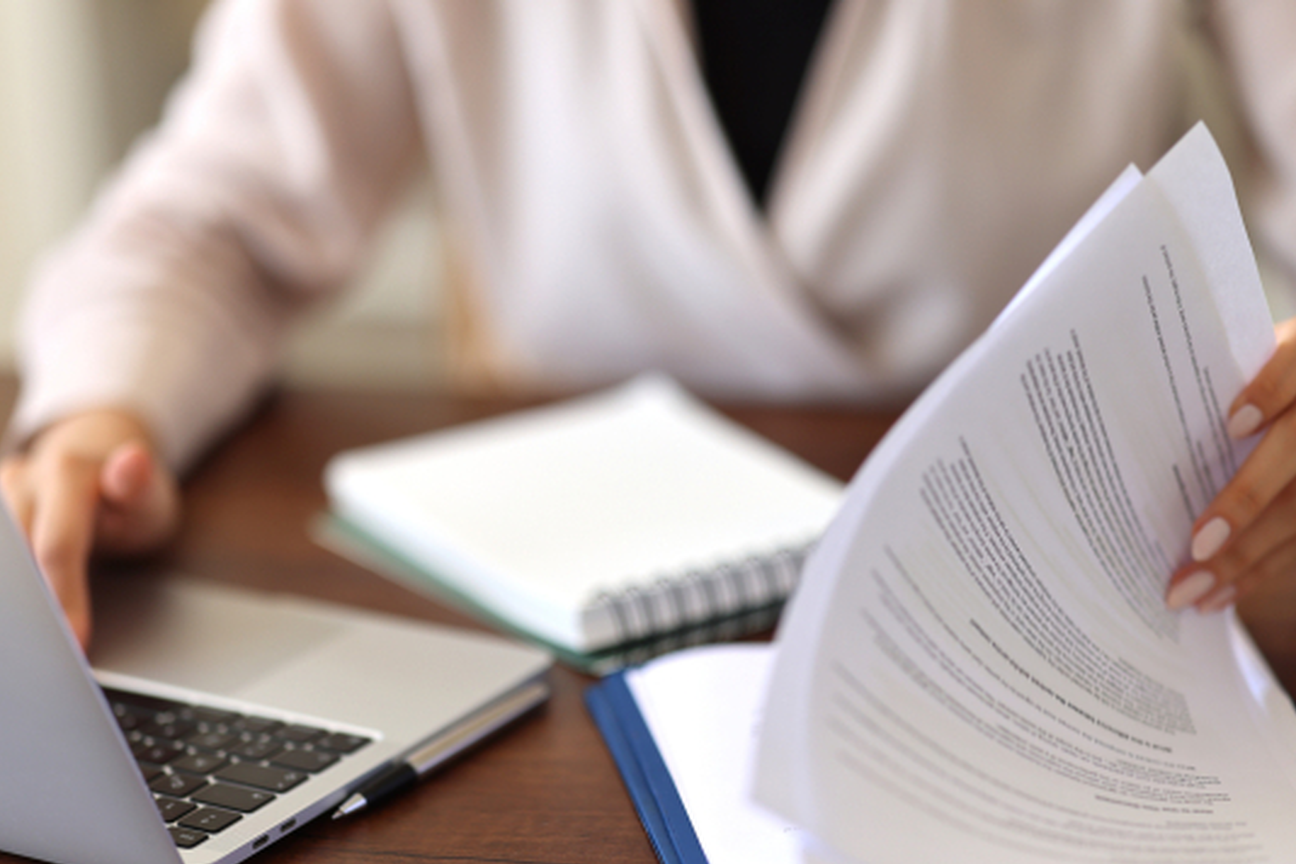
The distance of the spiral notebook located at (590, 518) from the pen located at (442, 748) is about 8.4 inches.
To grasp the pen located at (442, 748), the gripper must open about 0.4 inches.
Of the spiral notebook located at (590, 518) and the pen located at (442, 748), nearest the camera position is the pen.
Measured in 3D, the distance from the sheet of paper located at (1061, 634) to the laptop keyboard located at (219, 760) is 11.3 inches.
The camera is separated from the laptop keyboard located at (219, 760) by 30.8 inches.
